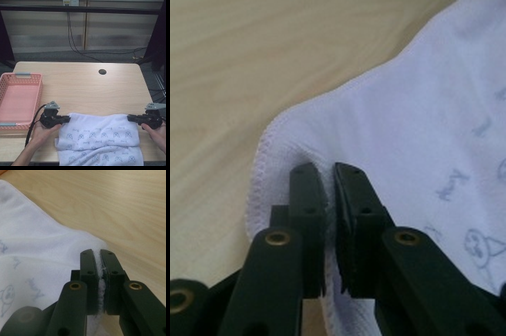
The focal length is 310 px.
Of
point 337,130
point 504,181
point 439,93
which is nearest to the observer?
point 337,130

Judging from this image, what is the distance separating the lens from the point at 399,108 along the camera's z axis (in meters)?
0.196

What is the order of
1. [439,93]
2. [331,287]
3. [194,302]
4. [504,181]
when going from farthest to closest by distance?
1. [439,93]
2. [504,181]
3. [331,287]
4. [194,302]

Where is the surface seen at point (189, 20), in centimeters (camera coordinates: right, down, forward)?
(-9.5, -9.4, 18.4)

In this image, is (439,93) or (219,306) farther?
(439,93)

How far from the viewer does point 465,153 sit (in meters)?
0.198

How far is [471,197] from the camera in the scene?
0.591 feet

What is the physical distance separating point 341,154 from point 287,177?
0.127ft

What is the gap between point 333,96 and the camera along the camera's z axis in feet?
0.548

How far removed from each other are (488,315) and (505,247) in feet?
0.427

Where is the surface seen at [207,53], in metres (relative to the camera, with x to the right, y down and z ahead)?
(-0.078, -0.069, 0.176)

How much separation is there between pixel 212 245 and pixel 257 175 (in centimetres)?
3.7

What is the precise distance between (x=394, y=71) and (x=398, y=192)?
89mm

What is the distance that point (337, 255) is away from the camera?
0.096 m

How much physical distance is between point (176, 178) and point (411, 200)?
0.115 meters

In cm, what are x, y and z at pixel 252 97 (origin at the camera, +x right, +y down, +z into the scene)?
(-4.9, -4.0, 17.1)

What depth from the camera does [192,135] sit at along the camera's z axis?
0.143m

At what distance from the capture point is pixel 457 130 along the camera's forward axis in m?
0.207

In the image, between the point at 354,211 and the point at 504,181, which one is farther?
the point at 504,181

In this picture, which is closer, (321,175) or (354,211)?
(354,211)

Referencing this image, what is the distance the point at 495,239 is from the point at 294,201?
12.7 cm

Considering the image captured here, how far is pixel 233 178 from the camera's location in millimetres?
140

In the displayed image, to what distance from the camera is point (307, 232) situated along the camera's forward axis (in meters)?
0.078
